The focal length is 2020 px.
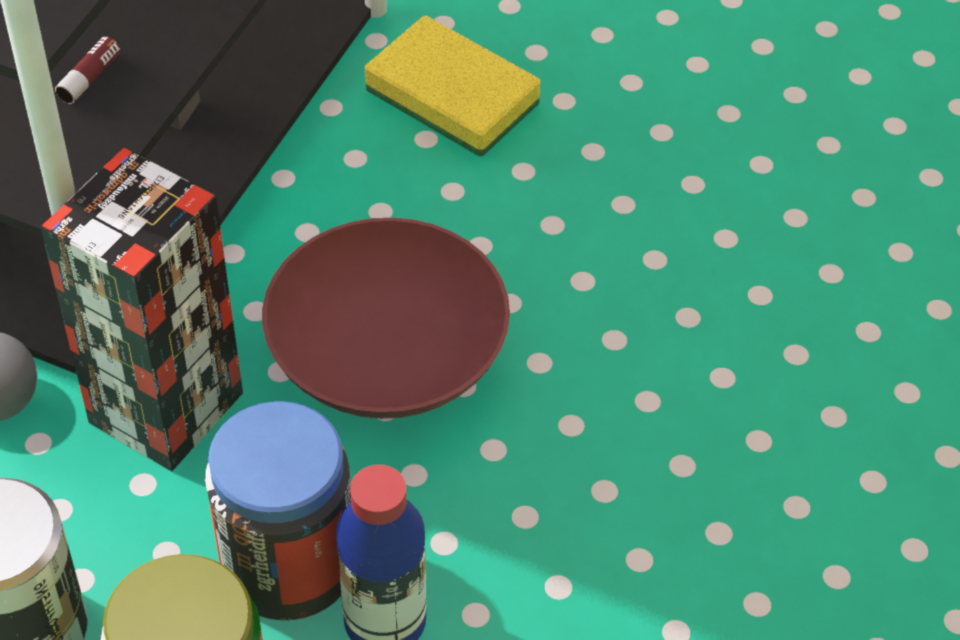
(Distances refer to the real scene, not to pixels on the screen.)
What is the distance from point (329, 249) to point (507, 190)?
0.485ft

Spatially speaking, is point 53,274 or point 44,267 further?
point 44,267

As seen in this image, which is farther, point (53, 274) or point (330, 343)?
point (330, 343)

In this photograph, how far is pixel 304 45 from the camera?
1.479 meters

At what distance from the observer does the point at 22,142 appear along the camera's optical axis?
1.232 m

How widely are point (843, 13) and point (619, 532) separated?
1.627 feet

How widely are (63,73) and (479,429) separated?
1.129 feet

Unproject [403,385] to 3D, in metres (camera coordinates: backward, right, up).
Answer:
(-1.295, -0.049, -0.042)

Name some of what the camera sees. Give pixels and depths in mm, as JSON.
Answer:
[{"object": "sponge", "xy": [452, 85], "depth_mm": 1432}, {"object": "bottle", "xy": [382, 559], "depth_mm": 1101}]

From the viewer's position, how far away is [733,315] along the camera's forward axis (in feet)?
4.392

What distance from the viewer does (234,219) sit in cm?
138.6

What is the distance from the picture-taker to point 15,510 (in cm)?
110.8

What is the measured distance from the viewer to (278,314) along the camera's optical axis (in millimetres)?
1297

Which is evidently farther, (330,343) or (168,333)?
(330,343)

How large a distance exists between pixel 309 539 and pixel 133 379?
0.516 feet

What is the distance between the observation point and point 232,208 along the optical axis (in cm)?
139.1

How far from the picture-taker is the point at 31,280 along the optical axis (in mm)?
1340

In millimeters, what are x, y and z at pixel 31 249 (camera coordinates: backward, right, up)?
(-1356, -301, 47)
